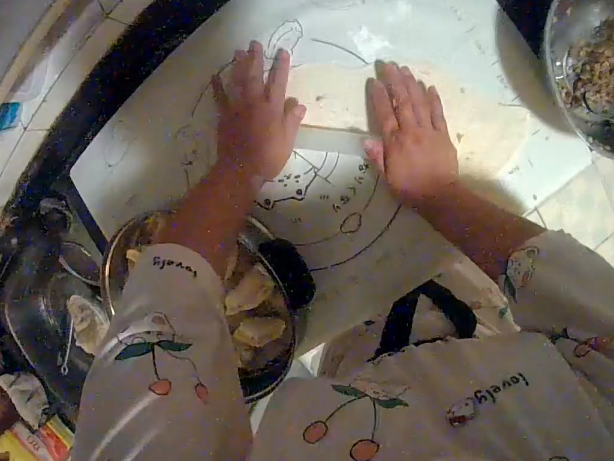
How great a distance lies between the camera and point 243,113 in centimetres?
41.2

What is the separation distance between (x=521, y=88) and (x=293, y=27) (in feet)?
0.963

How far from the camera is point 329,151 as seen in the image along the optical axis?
0.438 meters

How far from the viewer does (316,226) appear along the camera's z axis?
46.1 cm

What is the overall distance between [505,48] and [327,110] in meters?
0.238

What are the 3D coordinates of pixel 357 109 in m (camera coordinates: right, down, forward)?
(0.058, -0.143, 0.416)

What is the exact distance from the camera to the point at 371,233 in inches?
17.84

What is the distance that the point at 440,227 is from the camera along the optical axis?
386 mm

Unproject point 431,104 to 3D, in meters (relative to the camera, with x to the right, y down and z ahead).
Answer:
(0.133, -0.135, 0.364)

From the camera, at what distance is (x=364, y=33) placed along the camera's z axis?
1.283 ft

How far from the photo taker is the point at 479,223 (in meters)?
0.358

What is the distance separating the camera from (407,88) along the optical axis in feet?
1.197

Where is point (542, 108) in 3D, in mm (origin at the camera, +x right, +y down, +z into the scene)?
(291, -149, 371)

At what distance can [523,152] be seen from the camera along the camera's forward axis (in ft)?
1.283
